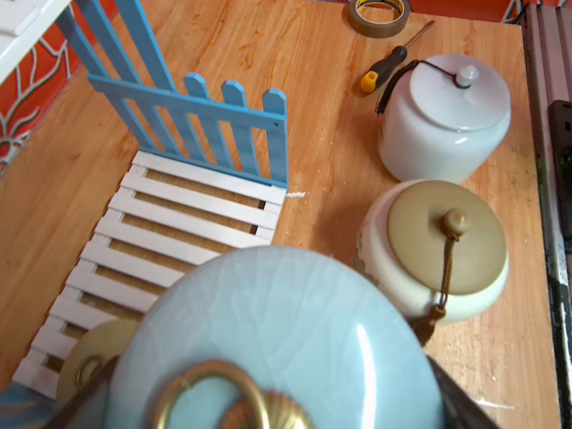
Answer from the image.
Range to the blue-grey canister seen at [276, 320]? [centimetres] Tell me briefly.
From the viewpoint of this photo, the blue-grey canister seen at [276, 320] is 7.5 centimetres away.
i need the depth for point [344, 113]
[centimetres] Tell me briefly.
Relative to the camera, point [344, 113] sits at a depth of 46.7 centimetres.
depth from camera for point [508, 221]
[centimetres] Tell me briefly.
The camera is separated from point [508, 221] by 40.4 centimetres.
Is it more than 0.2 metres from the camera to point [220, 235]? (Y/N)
Y
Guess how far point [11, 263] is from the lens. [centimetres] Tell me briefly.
In this image, the depth of point [11, 263] is roughly 38.2 centimetres.
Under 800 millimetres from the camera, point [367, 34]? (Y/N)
Y
